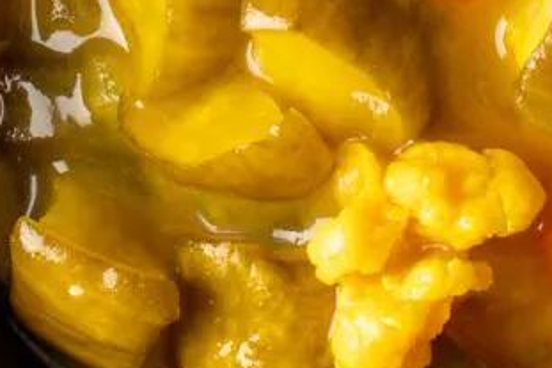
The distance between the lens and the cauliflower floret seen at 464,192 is 341 millimeters.
